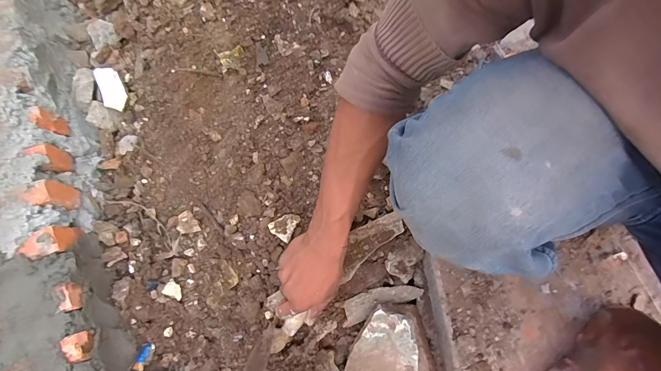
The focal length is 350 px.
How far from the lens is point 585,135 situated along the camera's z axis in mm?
212

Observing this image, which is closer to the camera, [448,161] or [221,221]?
[448,161]

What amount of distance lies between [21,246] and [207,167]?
30.6 cm

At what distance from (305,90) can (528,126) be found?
1.702 ft

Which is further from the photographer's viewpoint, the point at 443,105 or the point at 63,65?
the point at 63,65

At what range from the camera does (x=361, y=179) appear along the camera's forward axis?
443 mm

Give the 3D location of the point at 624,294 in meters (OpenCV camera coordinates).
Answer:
(0.468, 0.174, 0.559)

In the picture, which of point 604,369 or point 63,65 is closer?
point 604,369

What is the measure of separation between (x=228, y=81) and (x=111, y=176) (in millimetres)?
297

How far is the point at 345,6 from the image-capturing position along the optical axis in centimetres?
68.2

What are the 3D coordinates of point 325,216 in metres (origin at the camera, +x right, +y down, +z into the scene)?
(-0.006, 0.041, 0.458)

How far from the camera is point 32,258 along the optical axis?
0.546m

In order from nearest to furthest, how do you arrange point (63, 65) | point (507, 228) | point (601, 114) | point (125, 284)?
point (507, 228)
point (601, 114)
point (125, 284)
point (63, 65)

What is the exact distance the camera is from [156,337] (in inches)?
24.25

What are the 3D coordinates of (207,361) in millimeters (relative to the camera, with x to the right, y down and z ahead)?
(-215, 308, 613)

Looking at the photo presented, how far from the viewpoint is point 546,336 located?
1.792 feet

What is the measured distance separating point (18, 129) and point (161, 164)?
227 mm

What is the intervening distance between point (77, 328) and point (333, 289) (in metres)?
0.399

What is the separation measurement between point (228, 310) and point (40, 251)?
31.0 centimetres

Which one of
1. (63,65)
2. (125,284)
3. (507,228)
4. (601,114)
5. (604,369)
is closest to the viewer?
(507,228)

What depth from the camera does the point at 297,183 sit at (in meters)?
0.633

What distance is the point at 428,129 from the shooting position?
0.228 meters

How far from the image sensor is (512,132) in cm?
19.9
